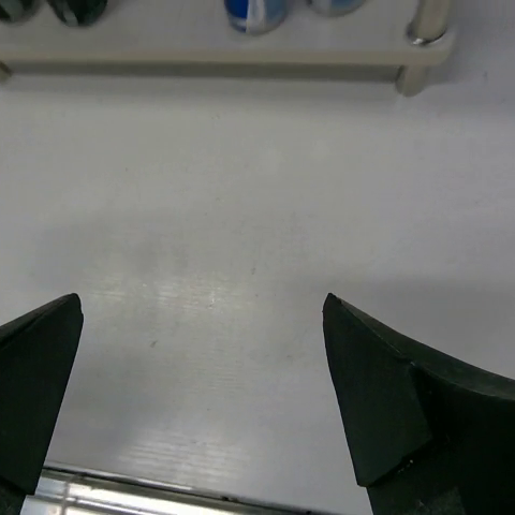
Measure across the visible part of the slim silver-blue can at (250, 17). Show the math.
Physical size ≈ 4.7 cm
Opposite edges: (229, 17), (284, 17)
Size in the image = 284 - 229 = 55 px
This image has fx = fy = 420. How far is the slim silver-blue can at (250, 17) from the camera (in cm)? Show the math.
Depth = focal length * physical size / size in the image = 420 * 4.7 / 55 = 35.9 cm
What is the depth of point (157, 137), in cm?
42.6
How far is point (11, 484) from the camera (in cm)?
10.0
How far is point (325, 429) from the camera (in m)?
0.322
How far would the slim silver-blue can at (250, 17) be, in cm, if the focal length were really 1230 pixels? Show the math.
Depth = focal length * physical size / size in the image = 1230 * 4.7 / 55 = 105.1 cm
